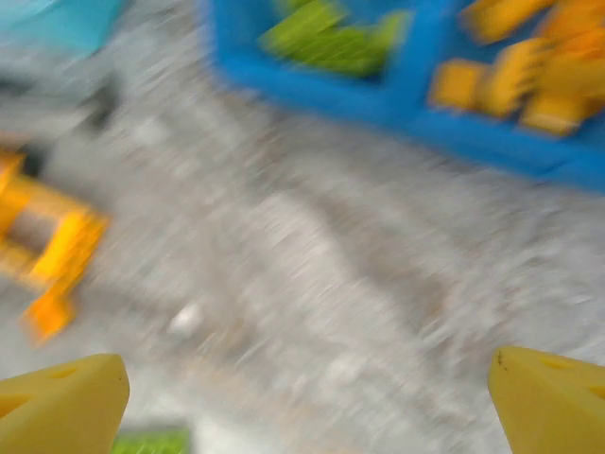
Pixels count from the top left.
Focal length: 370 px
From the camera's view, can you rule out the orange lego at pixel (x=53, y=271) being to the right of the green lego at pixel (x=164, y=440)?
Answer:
Yes.
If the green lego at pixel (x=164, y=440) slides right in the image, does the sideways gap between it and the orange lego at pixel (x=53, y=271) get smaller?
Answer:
No.
